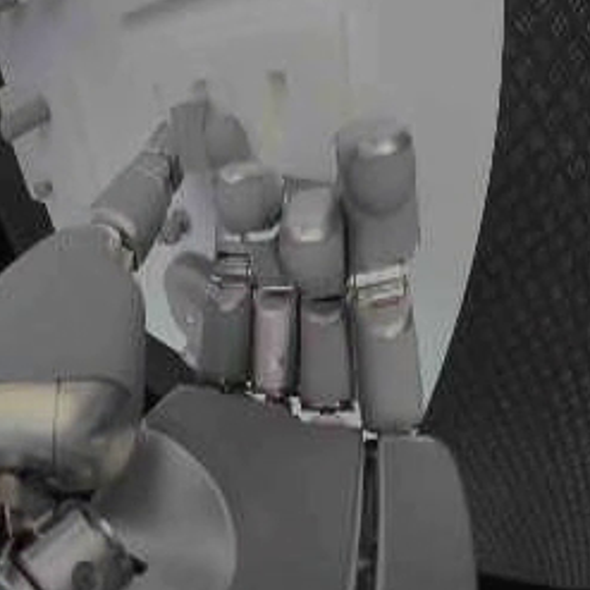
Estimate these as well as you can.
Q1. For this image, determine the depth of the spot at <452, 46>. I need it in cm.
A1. About 9 centimetres.

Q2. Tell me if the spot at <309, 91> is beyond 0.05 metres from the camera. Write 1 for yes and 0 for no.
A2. 1

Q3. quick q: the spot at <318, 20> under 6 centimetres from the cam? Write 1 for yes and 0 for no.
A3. 0

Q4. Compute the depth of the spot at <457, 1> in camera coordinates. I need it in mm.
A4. About 80 millimetres.

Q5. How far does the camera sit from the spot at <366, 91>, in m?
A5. About 0.11 metres.

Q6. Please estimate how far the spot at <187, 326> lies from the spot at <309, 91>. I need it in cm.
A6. About 14 centimetres.

